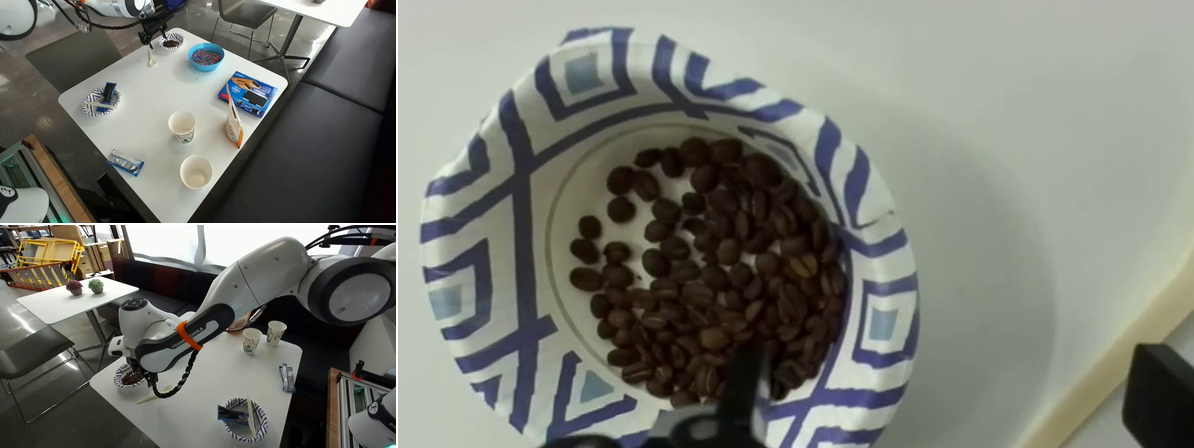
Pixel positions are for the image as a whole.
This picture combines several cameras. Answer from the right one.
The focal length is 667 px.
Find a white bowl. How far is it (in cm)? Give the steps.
Pixel: (496, 261)
Opposite edges: (421, 220), (915, 262)
Span in pixels = sqrt((915 - 421)^2 + (262 - 220)^2) = 496 px
Real span: about 14.0 cm
Distance from the camera = focal length * real span / span in pixels = 667 * 14.0 / 496 = 18.8 cm
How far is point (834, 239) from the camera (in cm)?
20.4
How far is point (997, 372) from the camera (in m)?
0.220
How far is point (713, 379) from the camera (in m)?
0.230
